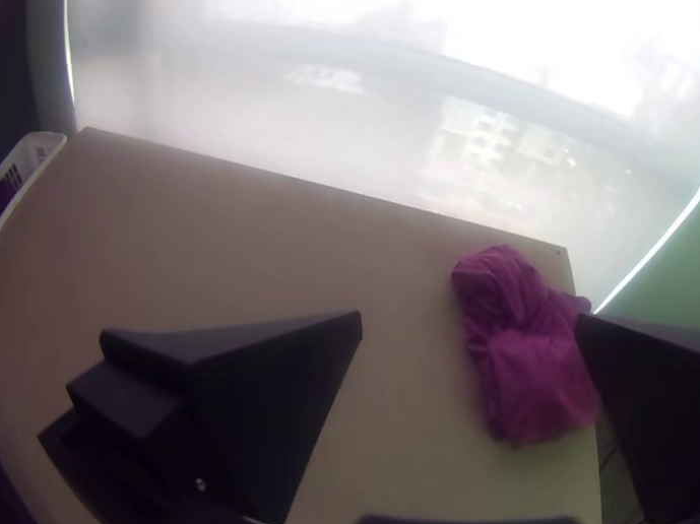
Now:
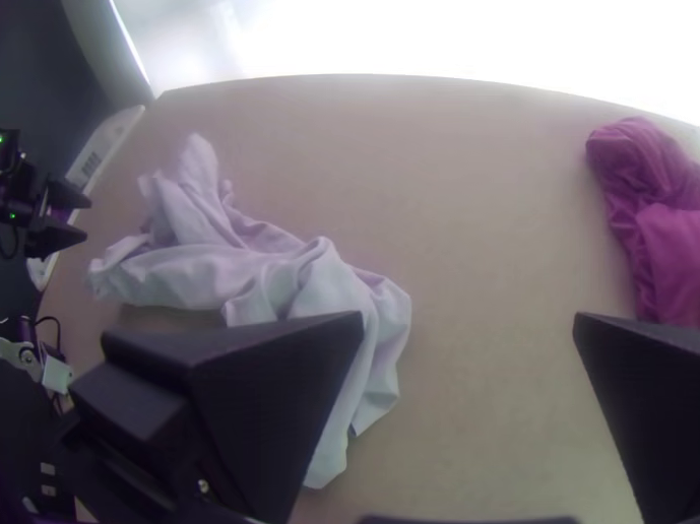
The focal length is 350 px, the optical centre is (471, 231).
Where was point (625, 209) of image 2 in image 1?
[481, 333]
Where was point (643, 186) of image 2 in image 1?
[500, 313]
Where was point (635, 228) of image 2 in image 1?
[487, 353]
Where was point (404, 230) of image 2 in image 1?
hidden
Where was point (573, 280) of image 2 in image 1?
[432, 393]
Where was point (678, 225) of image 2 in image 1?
[524, 352]
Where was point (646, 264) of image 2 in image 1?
[494, 383]
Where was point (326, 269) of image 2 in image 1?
hidden
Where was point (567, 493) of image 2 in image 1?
out of view
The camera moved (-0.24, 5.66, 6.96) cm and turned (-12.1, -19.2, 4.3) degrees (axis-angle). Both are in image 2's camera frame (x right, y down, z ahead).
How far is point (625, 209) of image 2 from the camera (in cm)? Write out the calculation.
Same point in image 1: (481, 333)
Lens distortion: too large to triangulate
Depth by eye ≈ 34.9 cm
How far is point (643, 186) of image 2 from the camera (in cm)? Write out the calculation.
Same point in image 1: (500, 313)
Lens distortion: too large to triangulate
Depth by eye ≈ 35.1 cm
